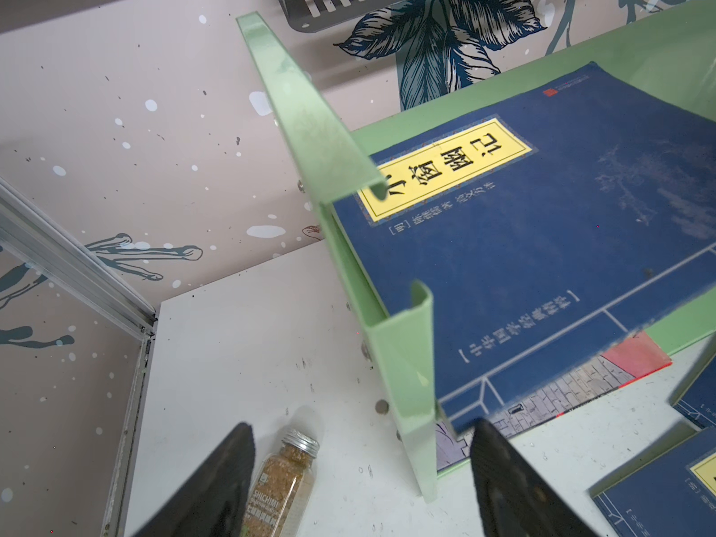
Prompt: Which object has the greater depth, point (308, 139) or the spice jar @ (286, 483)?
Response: The spice jar @ (286, 483).

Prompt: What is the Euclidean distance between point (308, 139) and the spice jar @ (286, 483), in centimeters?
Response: 33.3 cm.

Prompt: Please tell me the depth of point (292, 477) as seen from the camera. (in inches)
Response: 12.1 in.

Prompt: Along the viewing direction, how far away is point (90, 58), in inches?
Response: 13.2 in.

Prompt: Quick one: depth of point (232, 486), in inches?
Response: 3.2 in.

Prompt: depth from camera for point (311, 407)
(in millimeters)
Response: 393 mm.

